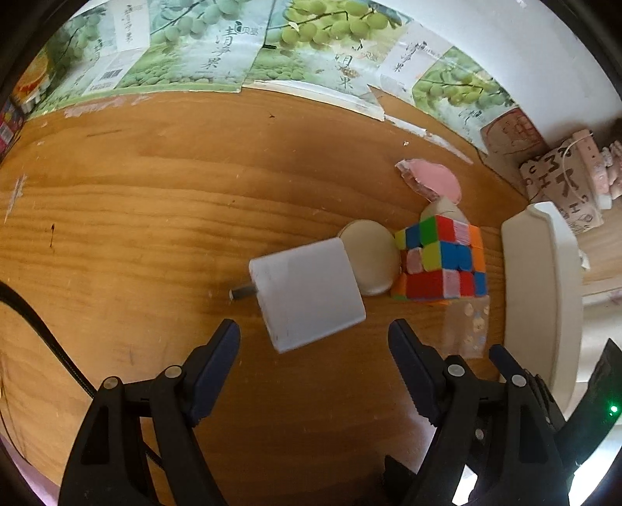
[request] What depth does the camera see the white charger at (306, 293) at? [cm]
[reply] 12.7 cm.
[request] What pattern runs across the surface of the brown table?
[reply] Wood grain lines
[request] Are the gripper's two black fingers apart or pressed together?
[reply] The two fingers are apart.
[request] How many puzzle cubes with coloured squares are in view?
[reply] There is one puzzle cube.
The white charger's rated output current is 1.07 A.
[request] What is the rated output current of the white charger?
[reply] The white charger's rated output current is 1.07 A.
[request] What is the distance between the camera and the wooden table at (136, 233)? [cm]
[reply] 13.2 cm.
[request] distance camera the beige round disc at (371, 255)
[cm]
[reply] 15.9 cm.
